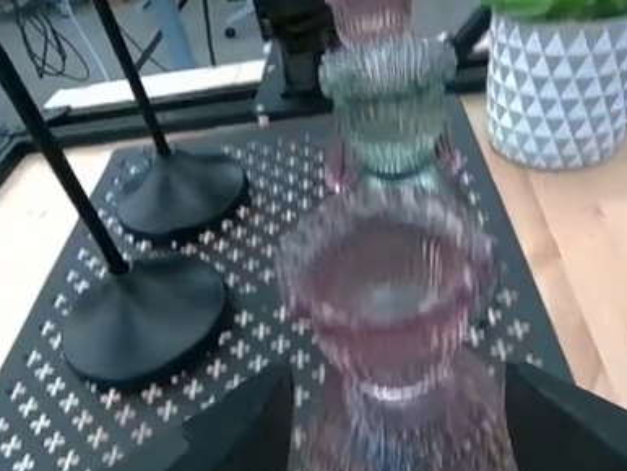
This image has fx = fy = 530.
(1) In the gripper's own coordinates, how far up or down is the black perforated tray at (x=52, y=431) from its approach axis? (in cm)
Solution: The black perforated tray at (x=52, y=431) is 5.3 cm down.
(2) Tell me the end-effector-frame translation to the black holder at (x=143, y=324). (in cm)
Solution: The hand-frame displacement from the fingertips to the black holder at (x=143, y=324) is 9.2 cm left, 2.3 cm down and 8.9 cm forward.
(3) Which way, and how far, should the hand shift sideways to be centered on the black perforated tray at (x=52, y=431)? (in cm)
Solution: From here, 11.8 cm left.
